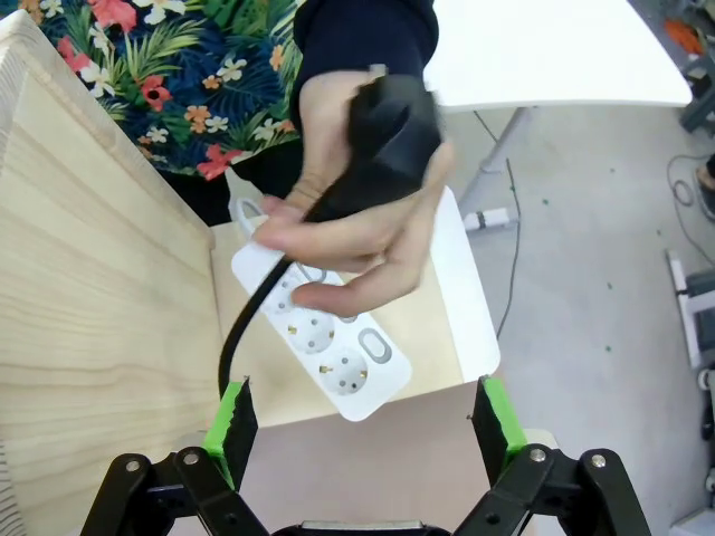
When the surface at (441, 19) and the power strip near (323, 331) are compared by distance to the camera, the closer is the power strip near (323, 331).
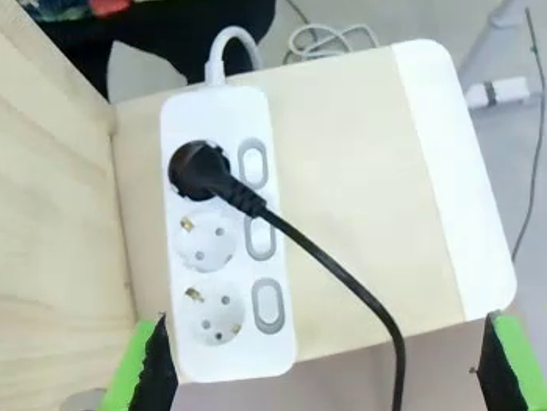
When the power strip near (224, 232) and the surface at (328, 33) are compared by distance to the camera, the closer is the power strip near (224, 232).
